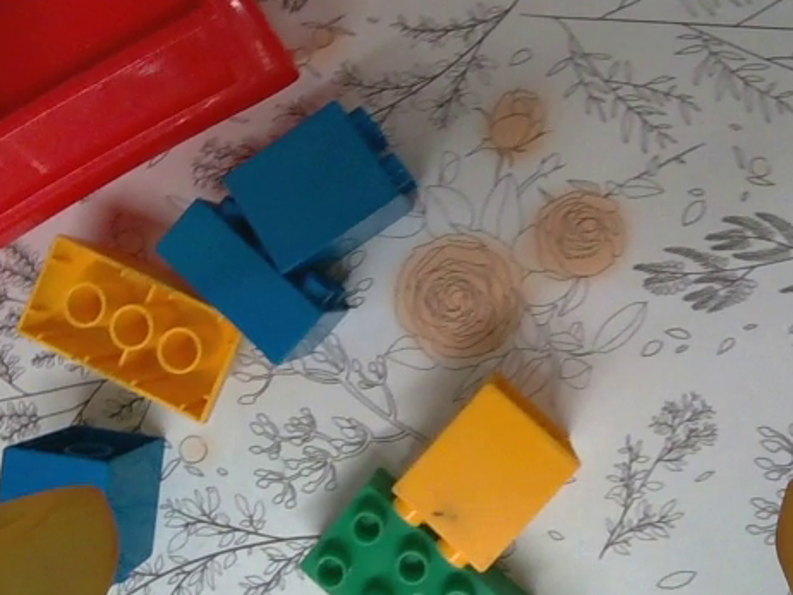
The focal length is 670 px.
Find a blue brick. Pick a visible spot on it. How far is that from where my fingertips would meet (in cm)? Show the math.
Where the fingertips would meet: pixel (447, 516), depth ≈ 9.3 cm
Blue brick: pixel (325, 186), depth ≈ 17.8 cm
Forward = object depth − fingertip depth = 17.8 − 9.3 = 8.5 cm
Right of the fingertips ≈ -3.1 cm
Down from the fingertips ≈ -5.6 cm
Straight-line distance = √(forward² + right² + down²) = √(8.5² + (-3.1)² + (-5.6)²) = 10.6 cm
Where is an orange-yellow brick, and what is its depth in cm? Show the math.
Location: (500, 460)
Opposite edges: (441, 436), (530, 518)
Apparent size = √((530 − 441)² + (518 − 436)²) = 121 px
Real size ≈ 3.1 cm
Distance from the camera = focal length × real size / apparent size = 670 × 3.1 / 121 = 17.2 cm
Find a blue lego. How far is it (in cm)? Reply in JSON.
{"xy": [115, 460], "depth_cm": 18.7}
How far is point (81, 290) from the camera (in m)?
0.197
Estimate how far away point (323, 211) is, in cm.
17.8
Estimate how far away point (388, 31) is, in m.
0.211
